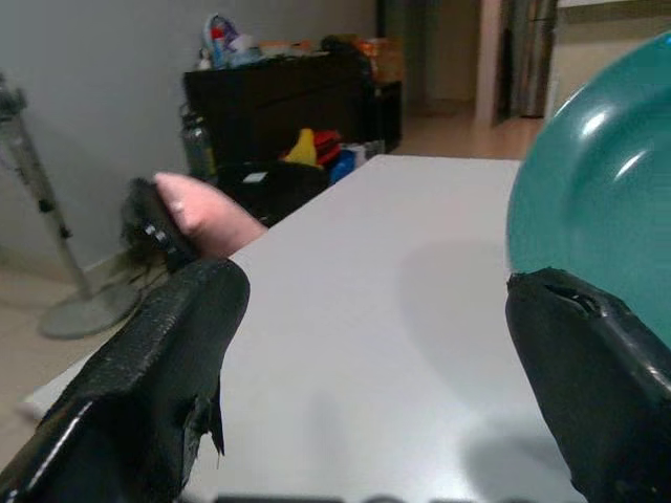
[INFO] the spot at <544, 378> or the spot at <592, 139> farther away: The spot at <592, 139>
[INFO] the spot at <163, 247> or the spot at <505, 440> farther away: The spot at <163, 247>
[INFO] the spot at <619, 104> or the spot at <195, 294> farther away: The spot at <619, 104>
[INFO] direct distance the spot at <619, 104>–the spot at <505, 440>: 19 cm
[INFO] distance from camera to the spot at <627, 101>: 22 cm
